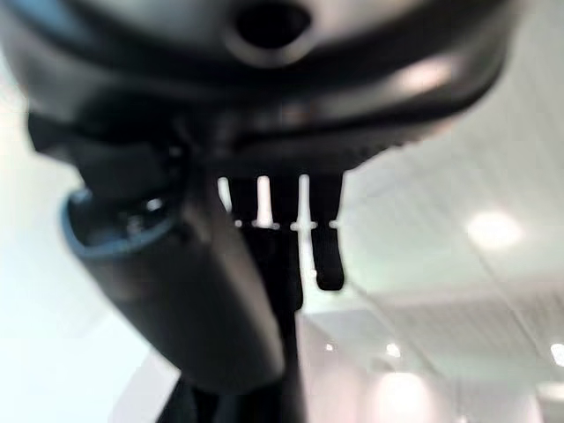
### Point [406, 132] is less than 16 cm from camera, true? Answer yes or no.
Yes

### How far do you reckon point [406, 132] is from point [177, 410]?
10.9 cm

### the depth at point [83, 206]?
7.2 cm

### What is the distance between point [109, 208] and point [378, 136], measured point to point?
7.3 cm

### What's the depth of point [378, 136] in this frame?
7.1 cm

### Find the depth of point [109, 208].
7.0 cm

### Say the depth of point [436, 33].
6.0 cm

